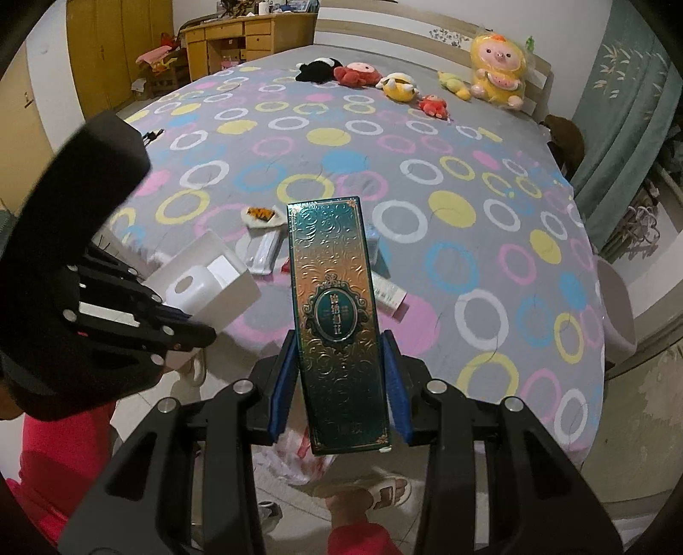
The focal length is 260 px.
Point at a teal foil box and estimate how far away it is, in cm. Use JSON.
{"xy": [335, 316], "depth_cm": 10.6}
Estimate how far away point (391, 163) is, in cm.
56.9
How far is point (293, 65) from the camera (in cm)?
107.6
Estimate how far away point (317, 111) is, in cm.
70.4
